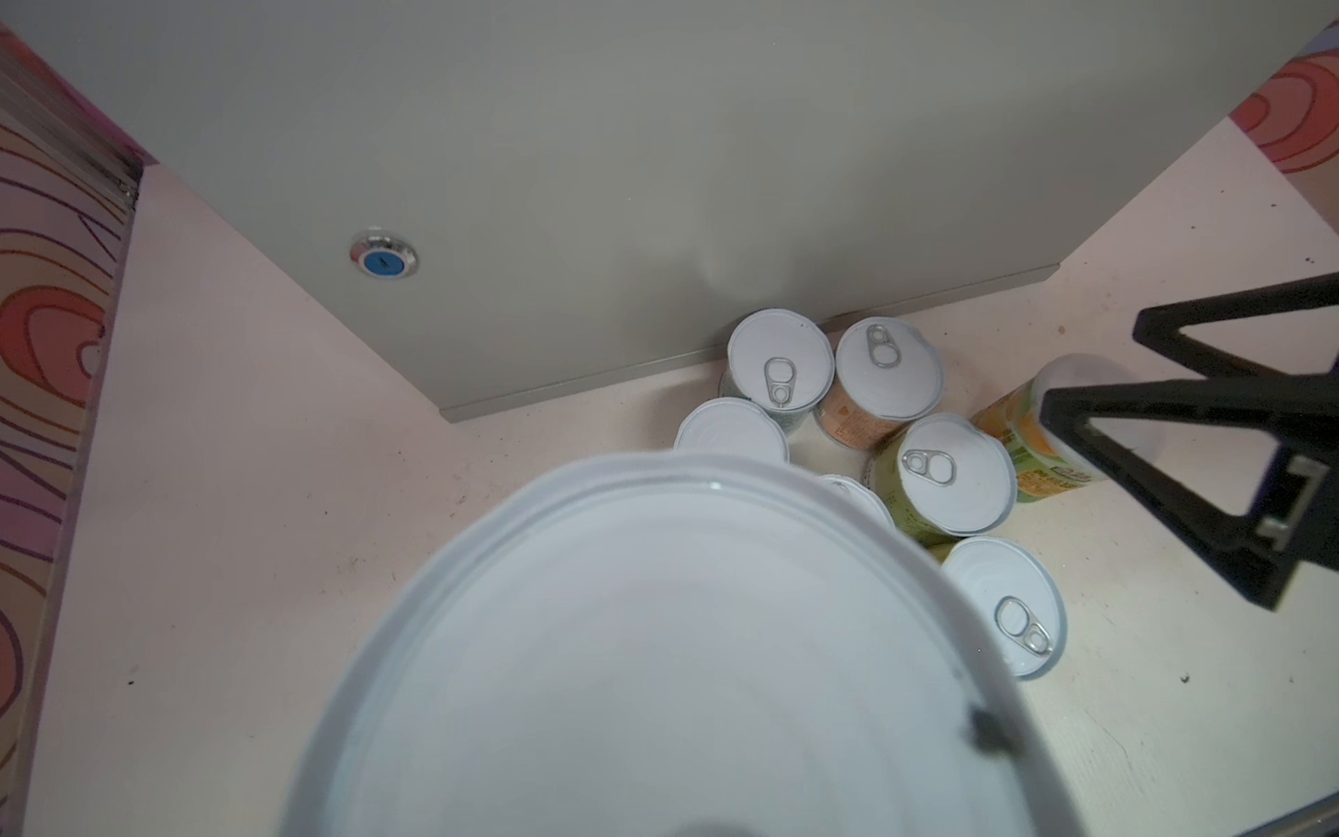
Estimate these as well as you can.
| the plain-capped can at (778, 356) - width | 0.075 meters. |
